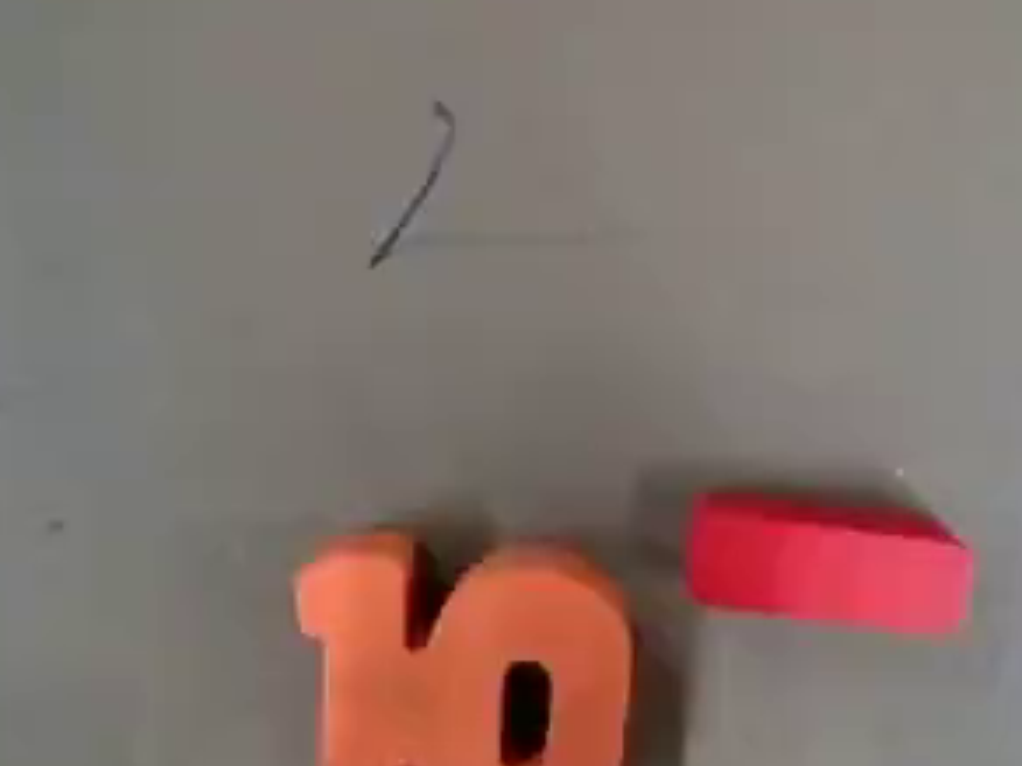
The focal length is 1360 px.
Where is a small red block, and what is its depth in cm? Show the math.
Position in the image: (831, 571)
Edges: (682, 541), (974, 574)
Apparent size = √((974 − 682)² + (574 − 541)²) = 294 px
Physical size ≈ 3.3 cm
Depth = focal length × physical size ÷ apparent size = 1360 × 3.3 ÷ 294 = 15.3 cm
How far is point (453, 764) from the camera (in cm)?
15.9
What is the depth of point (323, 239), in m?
0.162
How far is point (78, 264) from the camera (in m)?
0.164
